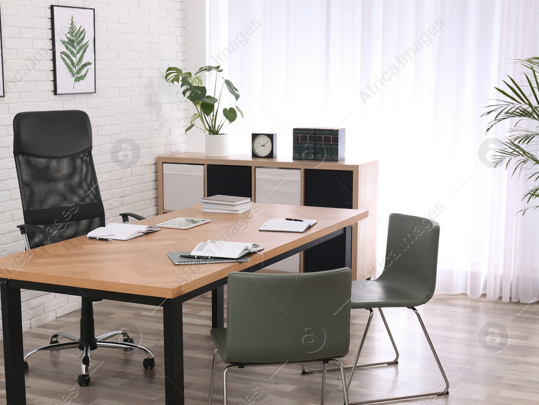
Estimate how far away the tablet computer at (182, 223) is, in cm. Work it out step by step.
Edges: (159, 223), (205, 223)
True size ≈ 23.8 cm
Size in pixels = 205 - 159 = 46 px
Focal length ≈ 730 px
Depth = focal length × true size / size in pixels = 730 × 23.8 / 46 = 377.7 cm
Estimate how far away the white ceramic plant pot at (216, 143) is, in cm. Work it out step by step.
Edges: (205, 145), (228, 145)
True size ≈ 18.1 cm
Size in pixels = 228 - 205 = 23 px
Depth = focal length × true size / size in pixels = 730 × 18.1 / 23 = 574.5 cm
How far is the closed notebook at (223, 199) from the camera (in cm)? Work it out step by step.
Edges: (202, 198), (250, 201)
True size ≈ 26.5 cm
Size in pixels = √((250 - 202)² + (201 - 198)²) = 48 px
Depth = focal length × true size / size in pixels = 730 × 26.5 / 48 = 403.0 cm
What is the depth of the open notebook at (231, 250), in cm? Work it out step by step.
Edges: (196, 245), (262, 250)
True size ≈ 27.2 cm
Size in pixels = √((262 - 196)² + (250 - 245)²) = 66 px
Depth = focal length × true size / size in pixels = 730 × 27.2 / 66 = 300.8 cm
